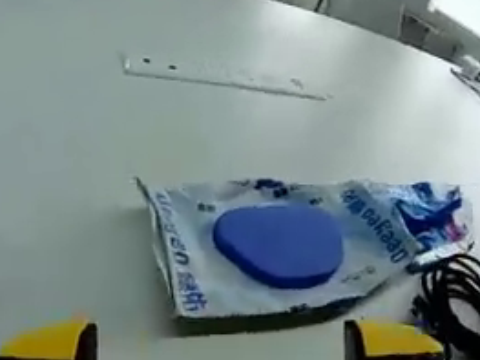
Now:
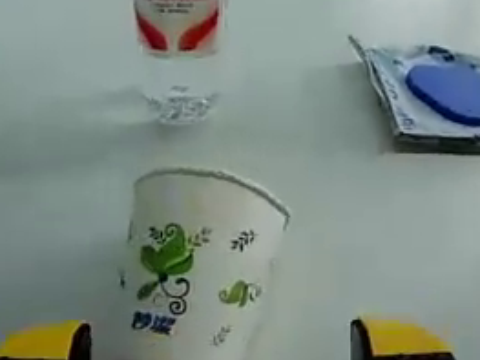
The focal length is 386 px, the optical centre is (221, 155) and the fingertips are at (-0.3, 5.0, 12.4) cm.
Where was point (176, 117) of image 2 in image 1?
out of view
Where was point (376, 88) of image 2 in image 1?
[157, 253]
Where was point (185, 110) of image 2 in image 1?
out of view
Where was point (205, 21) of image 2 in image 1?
out of view
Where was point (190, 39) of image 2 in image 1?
out of view
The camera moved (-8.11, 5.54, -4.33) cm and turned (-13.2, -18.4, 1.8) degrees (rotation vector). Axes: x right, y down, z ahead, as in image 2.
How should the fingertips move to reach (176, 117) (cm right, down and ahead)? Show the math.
Same point in image 1: out of view, so can't triangulate
Estimated depth ≈ 25.7 cm
Right of the camera = (x - centre x) × depth / focal length = (176 - 221) × 25.7 / 386 = -3.0 cm
Down from the camera = (y - centre y) × depth / focal length = (117 - 155) × 25.7 / 386 = -2.5 cm
Offset = (right, down, depth) - fingertips = (-3.0, -2.5, 25.7) - (-0.3, 5.0, 12.4) = (-2.7, -7.5, 13.3) cm
Between the fingers? no
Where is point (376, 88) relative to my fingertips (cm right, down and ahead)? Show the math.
Same point in image 1: (157, 253)
Lens distortion: too large to triangulate
Estimated depth ≈ 28.5 cm
Right of the camera ≈ 12.3 cm
Down from the camera ≈ -5.3 cm
Offset = (right, down, depth) - fingertips = (12.3, -5.3, 28.5) - (-0.3, 5.0, 12.4) = (12.6, -10.3, 16.1) cm
Between the fingers? no
